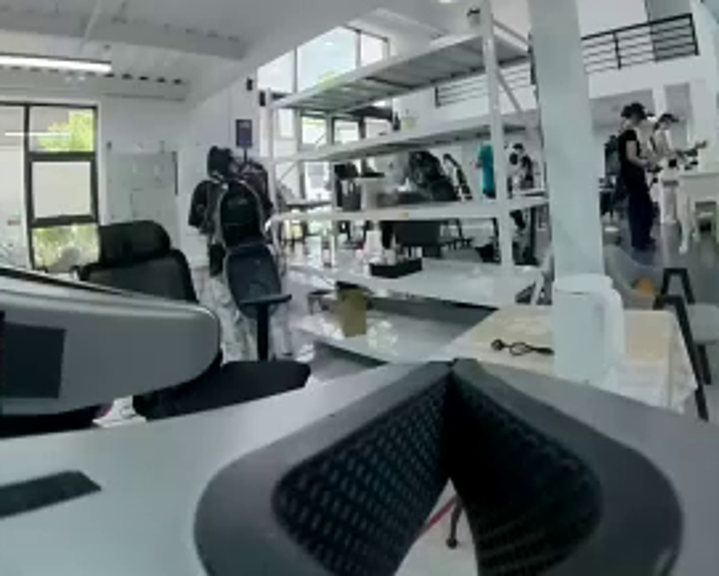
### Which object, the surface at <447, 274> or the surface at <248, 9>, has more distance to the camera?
The surface at <248, 9>.

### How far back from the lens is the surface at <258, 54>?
3.79 m.

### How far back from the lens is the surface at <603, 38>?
5.45 m.

